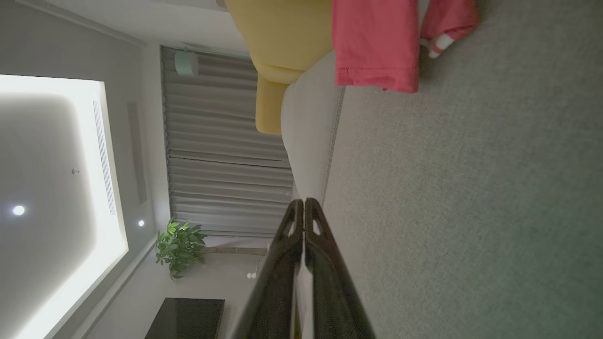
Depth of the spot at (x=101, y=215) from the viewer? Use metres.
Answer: 2.846 m
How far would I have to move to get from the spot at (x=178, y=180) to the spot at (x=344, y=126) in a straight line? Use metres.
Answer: 4.007 m
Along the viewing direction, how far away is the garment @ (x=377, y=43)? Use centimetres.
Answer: 18.6 cm
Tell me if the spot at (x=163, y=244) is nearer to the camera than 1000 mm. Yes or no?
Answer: No
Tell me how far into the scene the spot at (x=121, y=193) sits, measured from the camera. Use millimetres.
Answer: 3060 mm
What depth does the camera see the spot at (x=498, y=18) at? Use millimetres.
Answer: 119 mm
